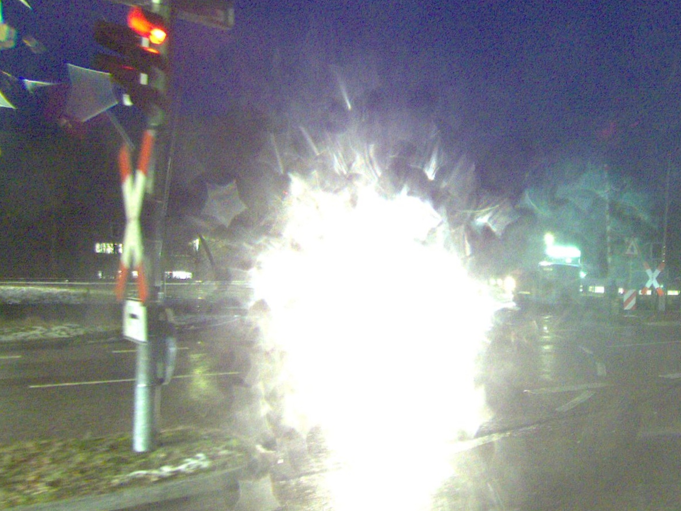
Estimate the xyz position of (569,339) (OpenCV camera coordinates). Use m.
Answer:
(5.53, 1.95, 13.45)

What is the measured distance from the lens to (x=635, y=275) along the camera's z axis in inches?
845

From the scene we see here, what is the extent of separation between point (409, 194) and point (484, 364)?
55.3m

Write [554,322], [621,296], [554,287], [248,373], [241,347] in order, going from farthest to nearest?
[554,287] > [621,296] > [554,322] > [241,347] > [248,373]

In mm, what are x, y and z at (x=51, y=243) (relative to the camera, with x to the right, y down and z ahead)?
(-22913, -870, 45815)

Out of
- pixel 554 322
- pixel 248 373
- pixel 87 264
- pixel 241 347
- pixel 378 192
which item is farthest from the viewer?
pixel 378 192

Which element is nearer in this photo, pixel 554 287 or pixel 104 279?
pixel 104 279

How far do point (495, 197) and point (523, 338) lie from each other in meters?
56.4

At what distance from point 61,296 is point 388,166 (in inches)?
1814

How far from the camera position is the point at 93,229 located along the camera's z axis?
435cm

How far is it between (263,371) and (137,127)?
17.4 ft

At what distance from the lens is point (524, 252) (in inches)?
1770

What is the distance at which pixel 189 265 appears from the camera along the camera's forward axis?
51.0 meters

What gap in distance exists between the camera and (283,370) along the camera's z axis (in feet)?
30.1

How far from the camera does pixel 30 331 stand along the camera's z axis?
40.1ft

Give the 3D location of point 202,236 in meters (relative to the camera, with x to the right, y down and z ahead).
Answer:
(-13.96, -1.83, 57.93)

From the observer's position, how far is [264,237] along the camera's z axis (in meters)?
57.2

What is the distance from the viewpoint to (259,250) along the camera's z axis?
57810mm

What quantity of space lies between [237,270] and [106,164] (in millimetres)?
49778

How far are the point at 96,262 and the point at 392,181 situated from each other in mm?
60337

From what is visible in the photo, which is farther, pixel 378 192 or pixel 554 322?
pixel 378 192

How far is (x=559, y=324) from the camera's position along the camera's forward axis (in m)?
17.2
